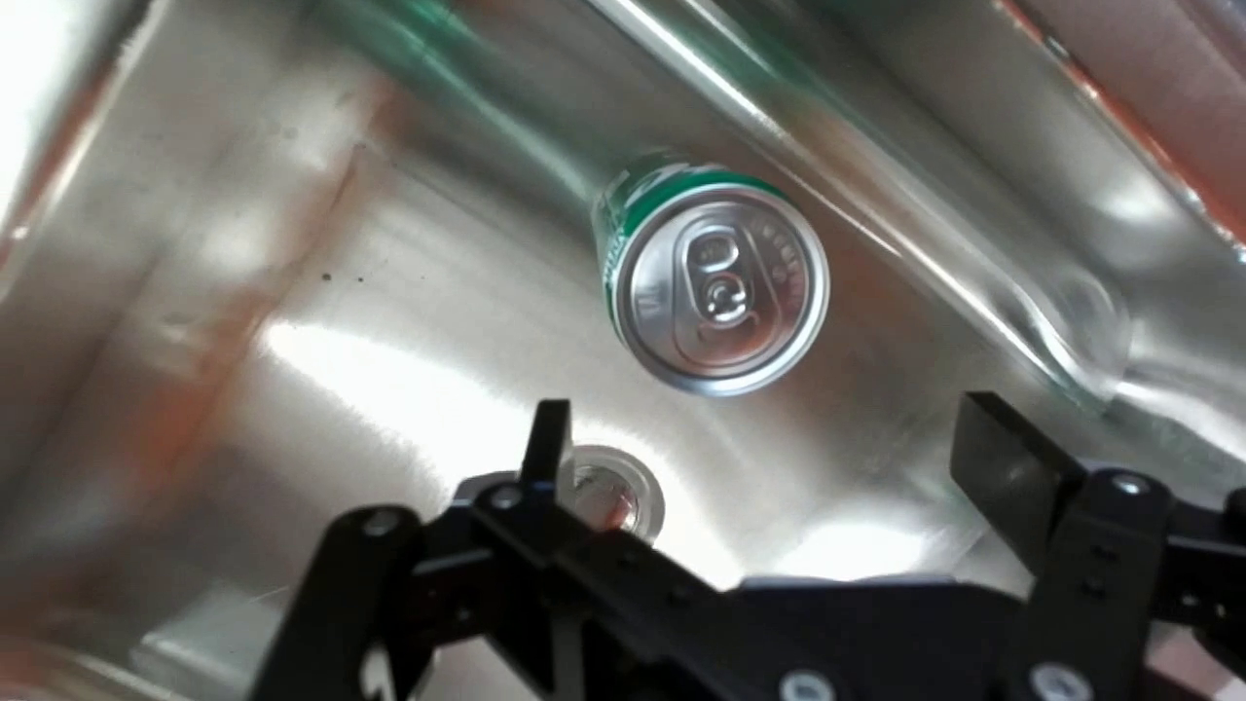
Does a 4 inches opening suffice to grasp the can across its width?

Yes

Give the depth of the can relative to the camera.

6.6 inches

